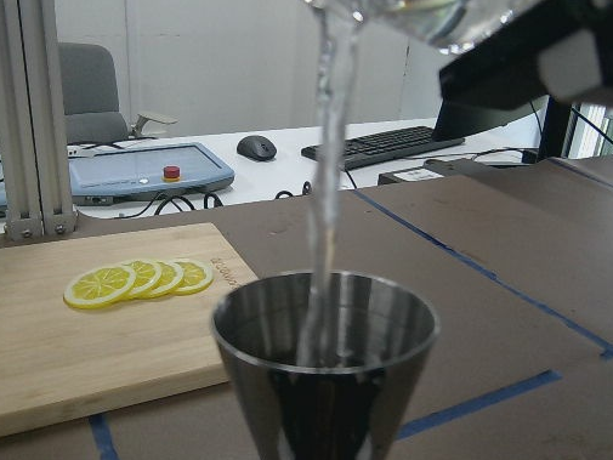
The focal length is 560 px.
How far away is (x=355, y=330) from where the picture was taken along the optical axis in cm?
14.8

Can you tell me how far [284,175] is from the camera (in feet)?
3.763

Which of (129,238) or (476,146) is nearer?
(129,238)

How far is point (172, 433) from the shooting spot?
1.160 ft

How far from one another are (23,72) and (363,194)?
17.53 inches

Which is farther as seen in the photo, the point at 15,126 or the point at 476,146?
the point at 476,146

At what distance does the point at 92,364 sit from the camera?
0.381 metres

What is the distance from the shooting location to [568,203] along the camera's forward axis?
2.644 ft

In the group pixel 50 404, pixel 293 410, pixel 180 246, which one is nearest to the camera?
pixel 293 410

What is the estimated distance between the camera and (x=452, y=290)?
550 mm

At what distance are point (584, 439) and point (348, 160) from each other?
883 millimetres

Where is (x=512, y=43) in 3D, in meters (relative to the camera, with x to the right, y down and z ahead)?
(0.037, -0.034, 0.103)

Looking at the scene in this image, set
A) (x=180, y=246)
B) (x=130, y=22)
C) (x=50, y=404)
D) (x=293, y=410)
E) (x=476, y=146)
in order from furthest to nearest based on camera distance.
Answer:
(x=130, y=22) → (x=476, y=146) → (x=180, y=246) → (x=50, y=404) → (x=293, y=410)

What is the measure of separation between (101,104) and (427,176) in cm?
147.3

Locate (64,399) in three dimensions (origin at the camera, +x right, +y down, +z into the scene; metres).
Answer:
(-0.151, 0.106, 0.348)

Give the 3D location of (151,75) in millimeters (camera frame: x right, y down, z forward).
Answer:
(-693, -688, 2471)

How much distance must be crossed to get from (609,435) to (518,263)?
25.1 centimetres

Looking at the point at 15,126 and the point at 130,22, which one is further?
the point at 130,22

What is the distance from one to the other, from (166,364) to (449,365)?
0.698 ft

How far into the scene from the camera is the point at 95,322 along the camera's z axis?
16.74 inches

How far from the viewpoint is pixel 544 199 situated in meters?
0.809

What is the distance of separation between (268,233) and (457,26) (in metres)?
0.533

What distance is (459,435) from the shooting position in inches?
14.75
